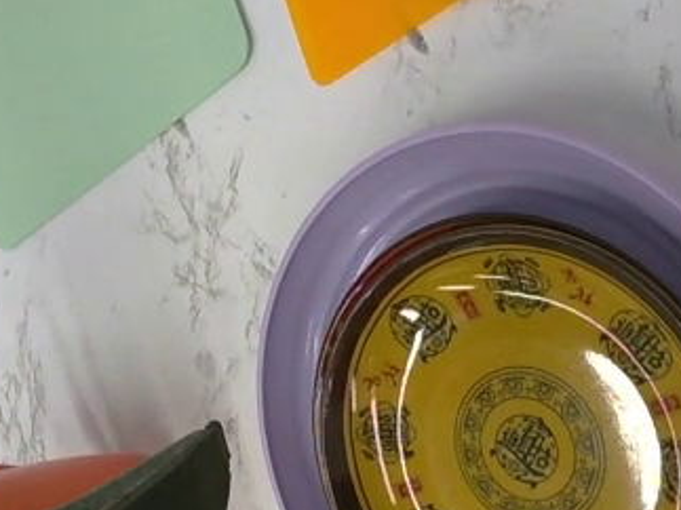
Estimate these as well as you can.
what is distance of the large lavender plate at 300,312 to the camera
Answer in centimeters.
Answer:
The depth is 31.4 cm.
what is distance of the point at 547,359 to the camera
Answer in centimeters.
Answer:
The depth is 25.1 cm.
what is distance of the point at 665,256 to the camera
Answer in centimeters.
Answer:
The depth is 22.1 cm.
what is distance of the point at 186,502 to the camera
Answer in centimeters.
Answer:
The depth is 12.9 cm.
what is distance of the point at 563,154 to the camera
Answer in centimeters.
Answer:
The depth is 23.5 cm.
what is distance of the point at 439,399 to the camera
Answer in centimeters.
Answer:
The depth is 27.9 cm.
